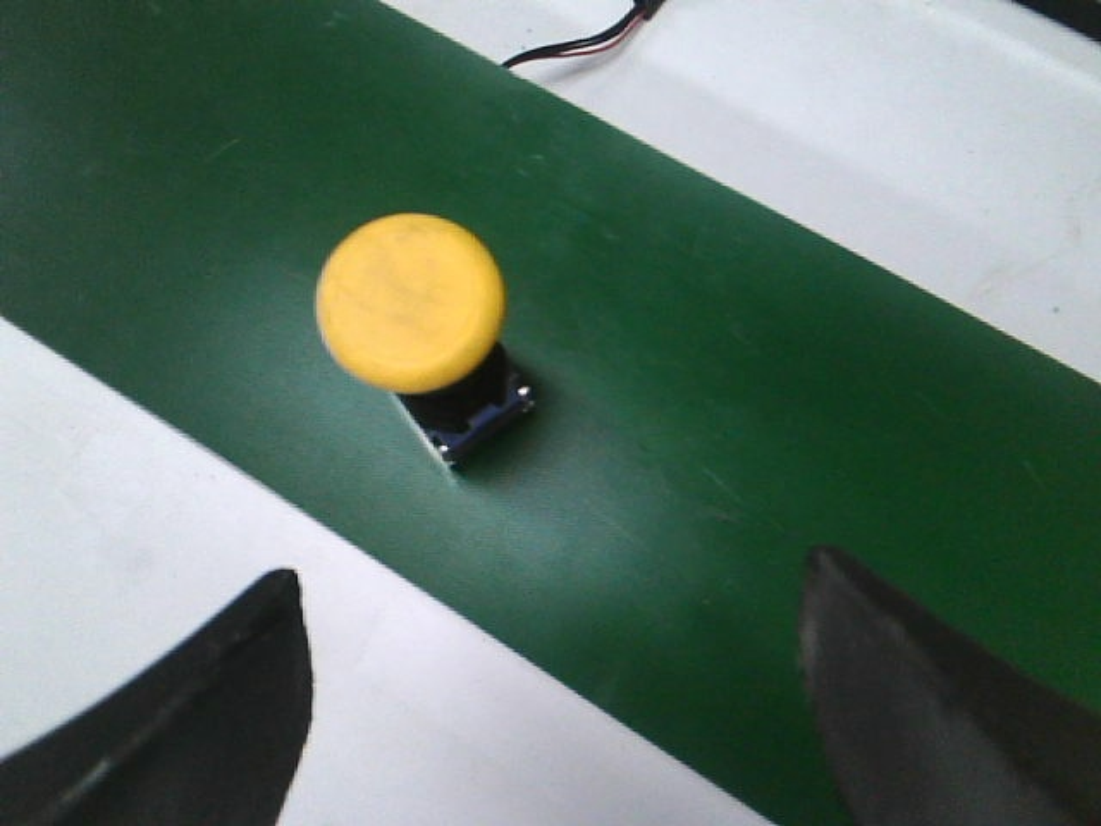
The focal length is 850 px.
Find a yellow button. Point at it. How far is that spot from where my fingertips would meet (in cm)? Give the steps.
Where the fingertips would meet: pixel (567, 625), depth ≈ 11.7 cm
Yellow button: pixel (410, 291), depth ≈ 15.2 cm
Ahead = object depth - fingertip depth = 15.2 - 11.7 = 3.5 cm
Right of the fingertips ≈ -2.7 cm
Down from the fingertips ≈ -5.0 cm
Total distance = √(ahead² + right² + down²) = √(3.5² + (-2.7)² + (-5.0)²) = 6.7 cm
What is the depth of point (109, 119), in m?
0.263
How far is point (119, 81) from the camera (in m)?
0.266
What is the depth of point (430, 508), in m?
0.230
